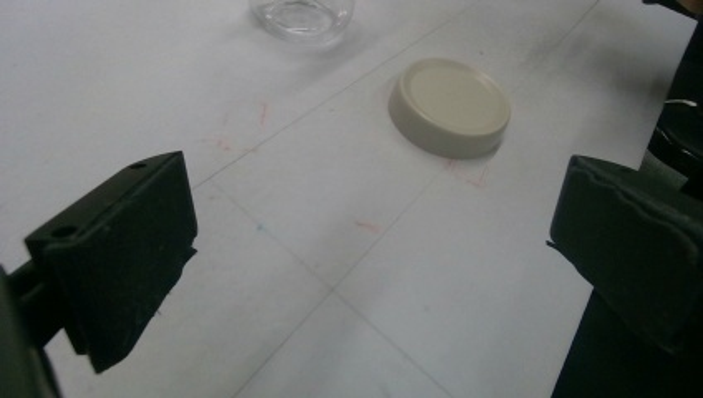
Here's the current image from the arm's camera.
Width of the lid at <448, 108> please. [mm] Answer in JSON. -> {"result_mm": 78}
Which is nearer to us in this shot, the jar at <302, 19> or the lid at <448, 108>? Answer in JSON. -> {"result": "lid"}
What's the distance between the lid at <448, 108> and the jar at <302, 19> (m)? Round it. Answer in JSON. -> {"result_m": 0.15}
